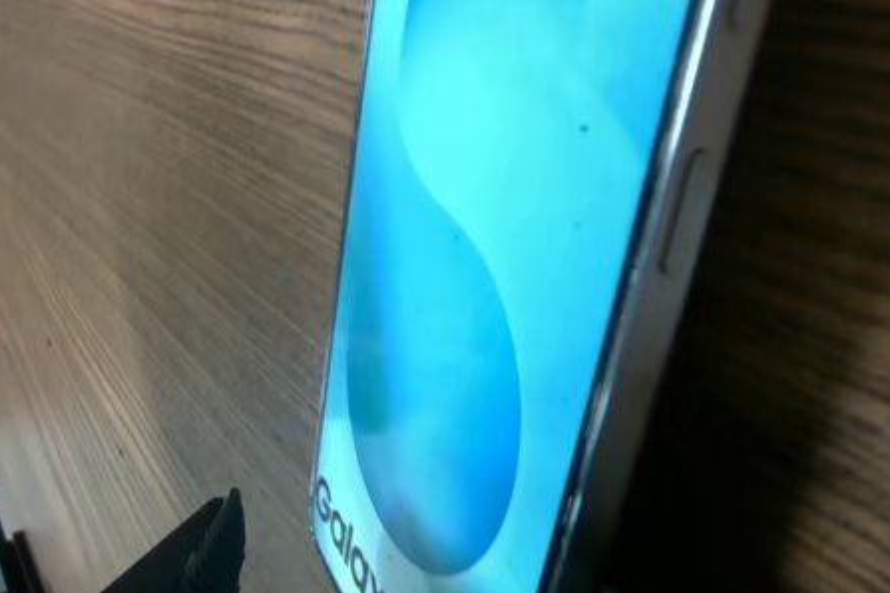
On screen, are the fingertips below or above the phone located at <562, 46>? below
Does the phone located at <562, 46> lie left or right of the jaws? right
